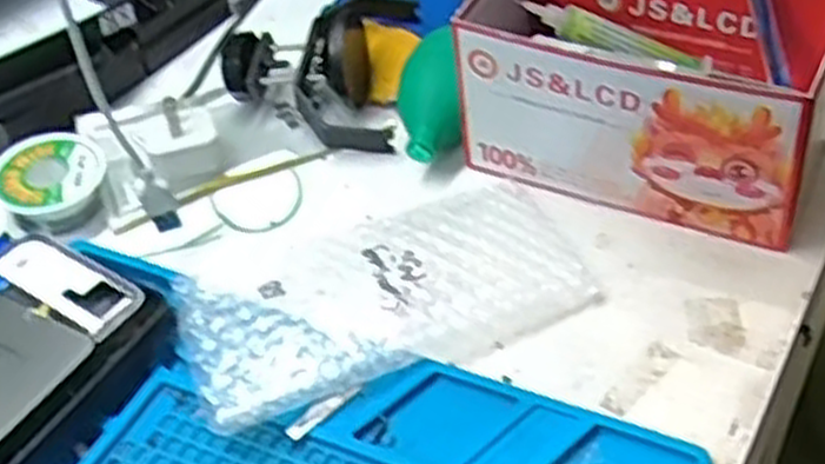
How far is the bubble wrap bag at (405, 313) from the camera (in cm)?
42.6
